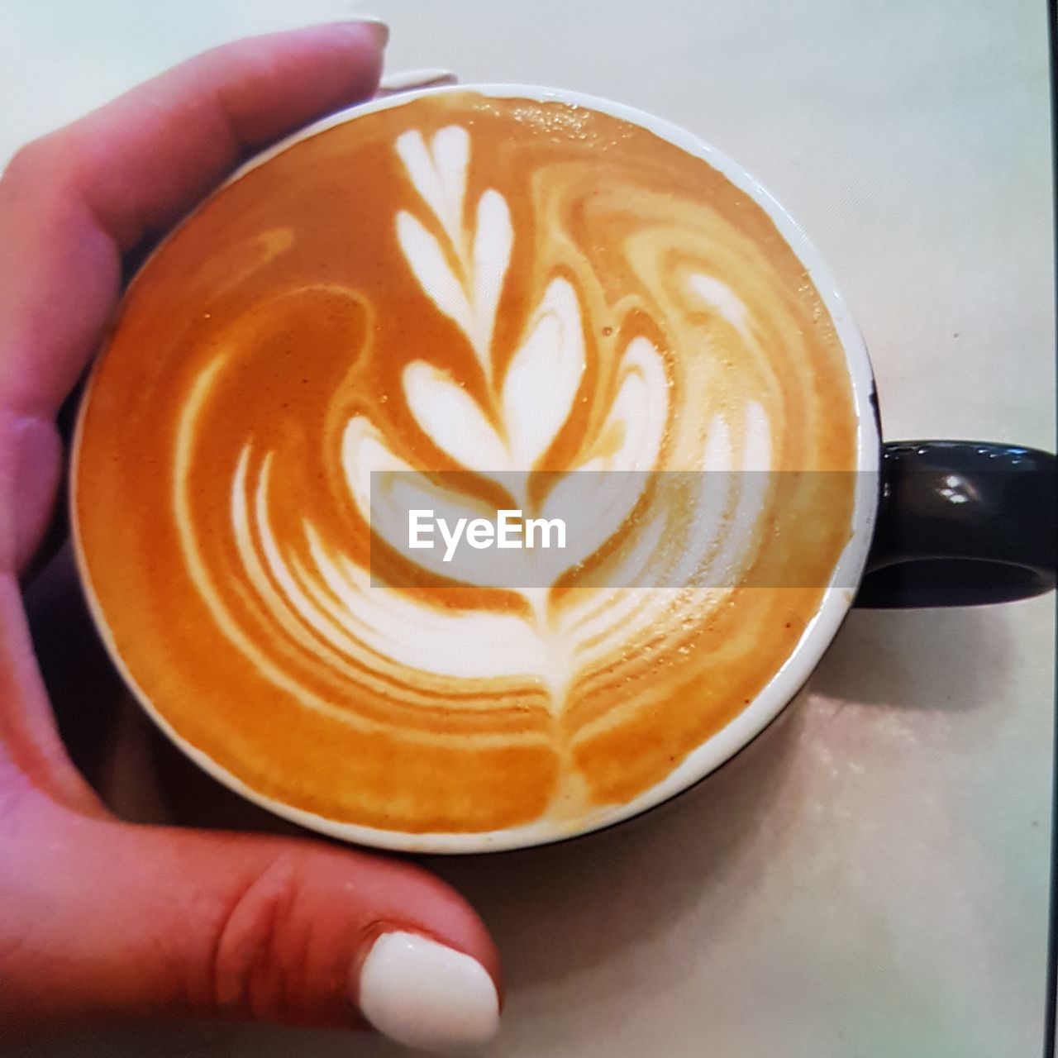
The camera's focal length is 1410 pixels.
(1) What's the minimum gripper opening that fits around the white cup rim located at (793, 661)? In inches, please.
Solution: about 3.4 in
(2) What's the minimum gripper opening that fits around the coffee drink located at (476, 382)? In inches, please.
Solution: about 3.5 in
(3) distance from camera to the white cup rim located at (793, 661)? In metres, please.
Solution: about 0.155 m
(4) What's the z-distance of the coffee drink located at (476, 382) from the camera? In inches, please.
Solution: about 6.8 in
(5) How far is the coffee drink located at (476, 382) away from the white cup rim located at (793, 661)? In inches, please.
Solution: about 2.0 in
